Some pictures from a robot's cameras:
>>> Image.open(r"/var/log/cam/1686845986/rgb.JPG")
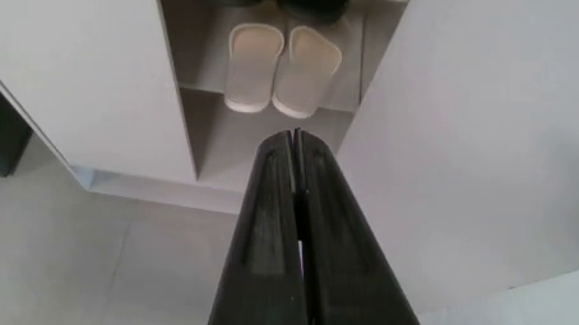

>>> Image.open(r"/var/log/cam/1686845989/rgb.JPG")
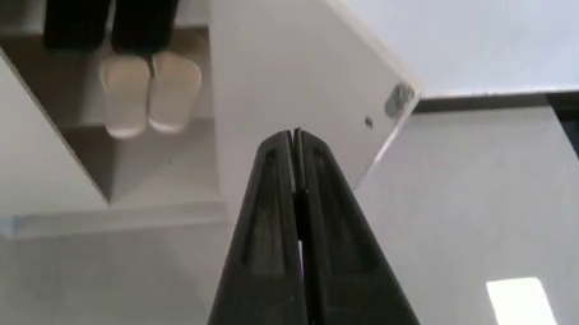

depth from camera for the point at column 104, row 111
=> 0.76m
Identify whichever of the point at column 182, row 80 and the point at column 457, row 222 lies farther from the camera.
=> the point at column 457, row 222
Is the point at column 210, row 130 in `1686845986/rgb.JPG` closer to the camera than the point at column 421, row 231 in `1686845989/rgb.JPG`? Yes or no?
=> yes
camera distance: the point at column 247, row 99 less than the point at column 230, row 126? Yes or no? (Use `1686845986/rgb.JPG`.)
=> yes
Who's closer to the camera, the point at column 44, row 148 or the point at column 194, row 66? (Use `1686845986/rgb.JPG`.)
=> the point at column 194, row 66
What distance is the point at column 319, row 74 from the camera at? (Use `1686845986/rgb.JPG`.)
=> 0.69m
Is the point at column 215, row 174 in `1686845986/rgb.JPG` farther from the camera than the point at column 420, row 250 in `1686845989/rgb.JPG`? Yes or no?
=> no
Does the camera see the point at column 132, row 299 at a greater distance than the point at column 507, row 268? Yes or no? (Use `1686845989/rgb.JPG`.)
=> no
